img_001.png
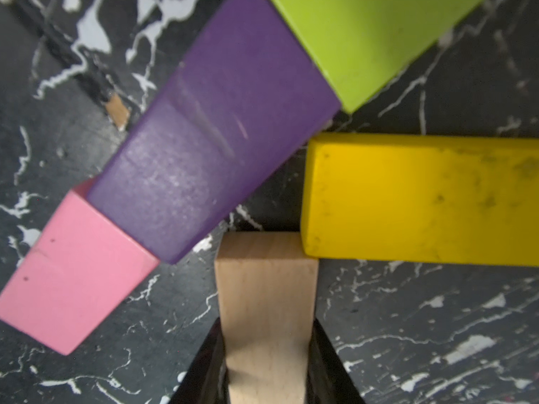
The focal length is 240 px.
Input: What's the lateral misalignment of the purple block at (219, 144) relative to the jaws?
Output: 0.5 in left
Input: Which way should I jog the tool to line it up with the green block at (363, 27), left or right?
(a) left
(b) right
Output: b
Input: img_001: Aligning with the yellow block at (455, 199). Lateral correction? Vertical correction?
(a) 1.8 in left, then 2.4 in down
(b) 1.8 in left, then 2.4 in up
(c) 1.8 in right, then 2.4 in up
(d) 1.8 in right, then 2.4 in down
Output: c
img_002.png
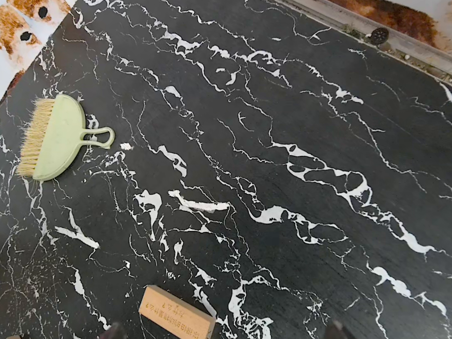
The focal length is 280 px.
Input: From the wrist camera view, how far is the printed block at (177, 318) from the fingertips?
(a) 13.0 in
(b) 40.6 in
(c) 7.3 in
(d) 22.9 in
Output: c
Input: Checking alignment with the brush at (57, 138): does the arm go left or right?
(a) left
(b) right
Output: a
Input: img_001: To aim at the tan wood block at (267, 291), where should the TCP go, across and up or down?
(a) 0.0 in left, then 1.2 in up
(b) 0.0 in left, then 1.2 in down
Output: a
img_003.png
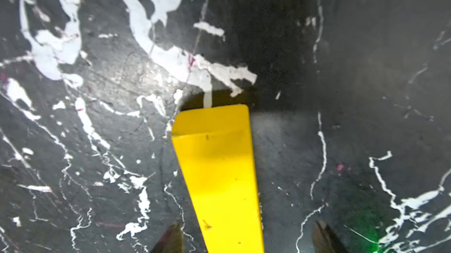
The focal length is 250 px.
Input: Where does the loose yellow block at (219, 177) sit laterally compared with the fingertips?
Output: 0.5 in left
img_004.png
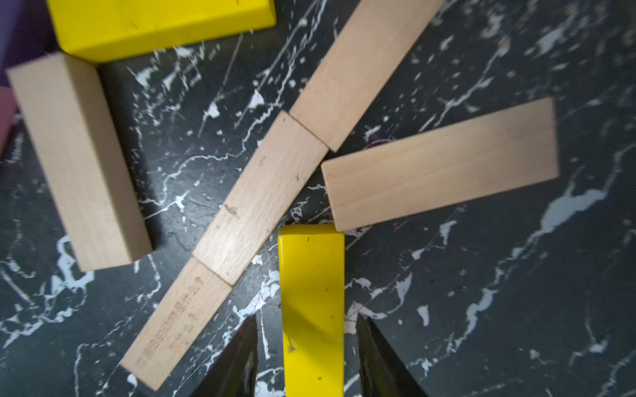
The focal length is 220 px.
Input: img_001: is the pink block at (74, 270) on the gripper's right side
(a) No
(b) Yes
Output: a
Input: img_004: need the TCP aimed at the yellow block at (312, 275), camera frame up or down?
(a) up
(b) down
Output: a
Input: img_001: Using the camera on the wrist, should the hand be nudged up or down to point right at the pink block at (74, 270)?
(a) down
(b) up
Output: b
